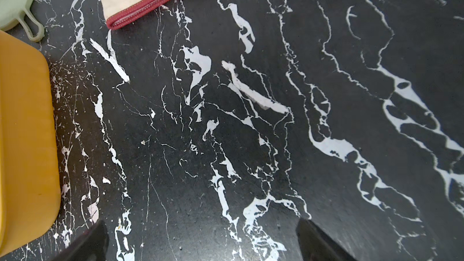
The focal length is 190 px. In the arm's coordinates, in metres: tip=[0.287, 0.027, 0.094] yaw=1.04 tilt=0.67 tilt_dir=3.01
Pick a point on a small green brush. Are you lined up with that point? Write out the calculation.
Small green brush: pixel (3, 0)
Spot straight below the gripper: (233, 193)
Gap right in the image ≈ -0.337 m
Gap up in the image ≈ 0.239 m
Image right, in the arm's axes = (cos(yaw), sin(yaw)) = (cos(1.04), sin(1.04)) = (0.506, 0.862)
Image up, in the arm's axes = (-sin(yaw), cos(yaw)) = (-0.862, 0.506)
Move = gap right × image right + gap up × image up = -0.337 × (0.506, 0.862) + 0.239 × (-0.862, 0.506) = (-0.377, -0.170) m
Goal = tip + move = (0.287, 0.027) + (-0.377, -0.170) = (-0.090, -0.143) m
Distance to move = √((-0.377)² + (-0.170)²) = 0.414 m
Lined up (within 0.02 m)? 0.414 ≥ 0.02, so no
